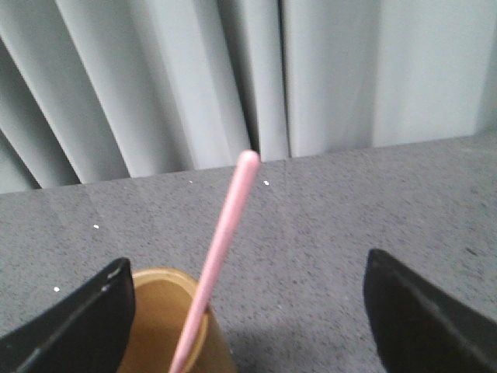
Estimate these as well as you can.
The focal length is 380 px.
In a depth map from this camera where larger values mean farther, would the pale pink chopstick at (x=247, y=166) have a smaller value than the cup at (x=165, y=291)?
Yes.

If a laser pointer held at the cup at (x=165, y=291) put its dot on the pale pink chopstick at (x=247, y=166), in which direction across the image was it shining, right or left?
Right.

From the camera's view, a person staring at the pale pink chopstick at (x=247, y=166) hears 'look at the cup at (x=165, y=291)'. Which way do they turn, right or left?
Left.

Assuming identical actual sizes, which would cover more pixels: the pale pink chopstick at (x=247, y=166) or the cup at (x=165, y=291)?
The pale pink chopstick.

